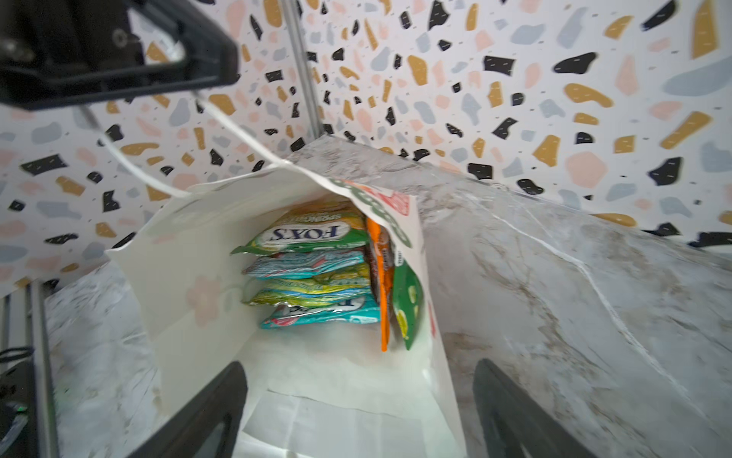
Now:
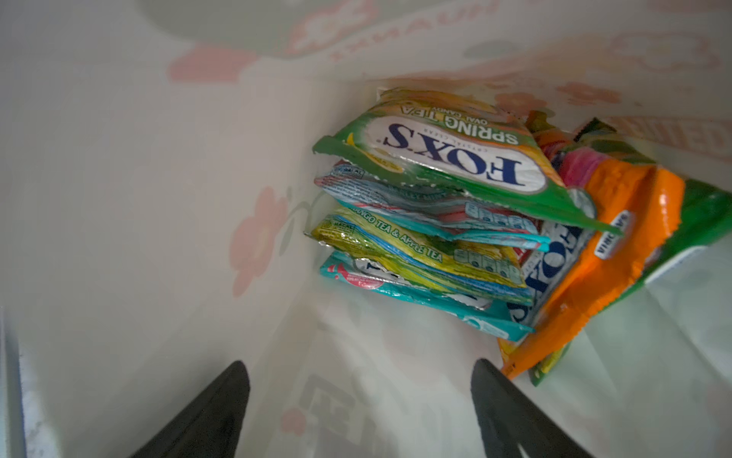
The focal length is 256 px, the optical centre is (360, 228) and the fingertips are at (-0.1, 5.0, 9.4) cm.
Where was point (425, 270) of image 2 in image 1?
[315, 297]
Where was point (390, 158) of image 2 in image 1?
[273, 245]
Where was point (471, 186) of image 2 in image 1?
[314, 244]
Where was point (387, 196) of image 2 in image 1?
[282, 266]
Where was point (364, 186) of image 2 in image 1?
[268, 265]
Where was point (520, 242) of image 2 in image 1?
[350, 262]
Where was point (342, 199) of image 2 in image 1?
[257, 276]
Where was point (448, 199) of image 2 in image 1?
[316, 256]
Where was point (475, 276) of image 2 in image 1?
[340, 289]
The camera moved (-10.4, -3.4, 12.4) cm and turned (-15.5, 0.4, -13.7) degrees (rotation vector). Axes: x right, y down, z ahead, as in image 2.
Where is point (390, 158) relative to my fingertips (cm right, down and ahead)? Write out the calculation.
In image 1: (273, 245)
Lens distortion: small
Without the rotation = (273, 245) rotated by (15.5, -0.4, 13.7) degrees = (275, 153)
Disparity in x = 275 - 390 = -115 px
Pixels from centre = 275 - 360 = -85 px
Depth = (focal length × move right - pixels from centre × move ahead) / disparity = (256 × (-10.4) - (-85) × 12.4) / (-115) = (-2662.4 - (-1054)) / (-115) = -1608.4 / (-115) = 14.0 cm
Right of the camera ≈ 1.6 cm
Down from the camera ≈ -3.6 cm
From the fingertips = (right, down, depth) - fingertips = (1.6, -3.6, 14.0) - (-0.1, 5.0, 9.4) = (1.7, -8.6, 4.6) cm
Between the fingers? no
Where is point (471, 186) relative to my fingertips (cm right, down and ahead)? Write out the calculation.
In image 1: (314, 244)
Lens distortion: small
Without the rotation = (314, 244) rotated by (15.5, -0.4, 13.7) degrees = (317, 163)
Disparity in x = 317 - 471 = -154 px
Pixels from centre = 317 - 360 = -43 px
Depth = (focal length × move right - pixels from centre × move ahead) / disparity = (256 × (-10.4) - (-43) × 12.4) / (-154) = (-2662.4 - (-533.2)) / (-154) = -2129.2 / (-154) = 13.8 cm
Right of the camera ≈ 6.0 cm
Down from the camera ≈ -2.1 cm
From the fingertips = (right, down, depth) - fingertips = (6.0, -2.1, 13.8) - (-0.1, 5.0, 9.4) = (6.1, -7.1, 4.4) cm
Between the fingers? no
